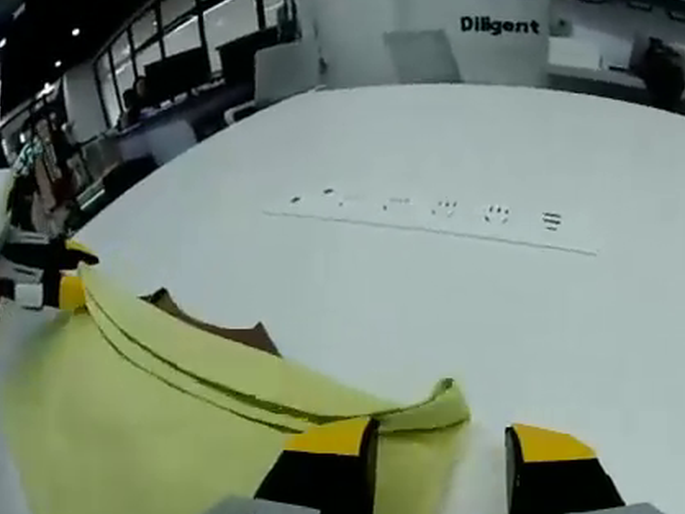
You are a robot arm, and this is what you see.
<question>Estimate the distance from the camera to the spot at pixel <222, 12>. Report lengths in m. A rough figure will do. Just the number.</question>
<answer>3.0</answer>
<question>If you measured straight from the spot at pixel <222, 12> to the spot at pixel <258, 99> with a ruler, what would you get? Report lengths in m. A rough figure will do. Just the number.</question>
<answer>2.2</answer>
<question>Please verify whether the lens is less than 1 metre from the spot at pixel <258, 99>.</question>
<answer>no</answer>
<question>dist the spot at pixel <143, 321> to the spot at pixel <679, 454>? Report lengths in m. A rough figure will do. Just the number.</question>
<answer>0.3</answer>
